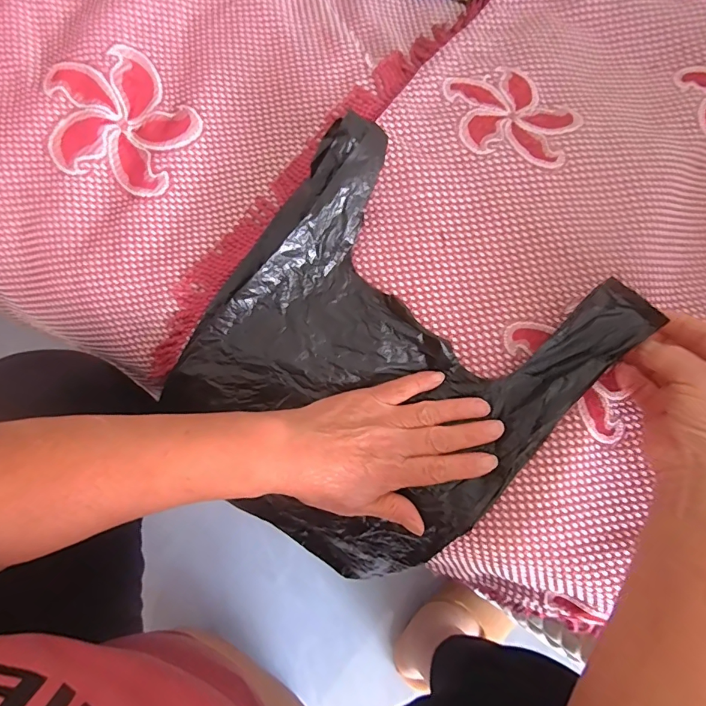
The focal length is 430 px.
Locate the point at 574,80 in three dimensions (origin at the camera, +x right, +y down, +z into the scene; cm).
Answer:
(20.7, -25.5, 40.2)

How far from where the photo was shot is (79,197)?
38.4 centimetres

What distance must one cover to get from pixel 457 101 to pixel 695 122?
23.0 cm

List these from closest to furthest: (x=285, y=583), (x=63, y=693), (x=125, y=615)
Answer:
(x=63, y=693)
(x=125, y=615)
(x=285, y=583)

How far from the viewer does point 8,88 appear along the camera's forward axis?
40.2 cm

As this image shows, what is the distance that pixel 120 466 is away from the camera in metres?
0.26

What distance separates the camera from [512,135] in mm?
377

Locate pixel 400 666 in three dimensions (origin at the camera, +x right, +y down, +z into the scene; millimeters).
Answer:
(72, 472, 648)

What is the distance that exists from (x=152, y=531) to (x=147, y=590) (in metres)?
0.09

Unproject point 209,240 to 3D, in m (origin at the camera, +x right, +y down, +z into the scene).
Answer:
(-0.125, -0.098, 0.373)

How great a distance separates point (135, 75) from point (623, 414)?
524mm

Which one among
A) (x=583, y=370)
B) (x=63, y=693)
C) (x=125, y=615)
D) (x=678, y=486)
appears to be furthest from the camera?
(x=125, y=615)

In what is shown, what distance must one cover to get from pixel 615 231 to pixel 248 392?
335mm

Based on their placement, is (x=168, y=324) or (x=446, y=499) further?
(x=168, y=324)

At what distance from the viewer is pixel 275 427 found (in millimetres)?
301

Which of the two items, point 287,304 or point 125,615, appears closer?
point 287,304

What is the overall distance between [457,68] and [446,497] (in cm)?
37.7

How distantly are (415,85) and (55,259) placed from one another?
0.36 m

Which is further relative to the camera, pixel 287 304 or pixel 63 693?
pixel 287 304

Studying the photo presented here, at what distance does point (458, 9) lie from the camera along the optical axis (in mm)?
437

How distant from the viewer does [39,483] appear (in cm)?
25.2

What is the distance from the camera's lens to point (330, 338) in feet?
1.13

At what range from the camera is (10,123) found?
399mm
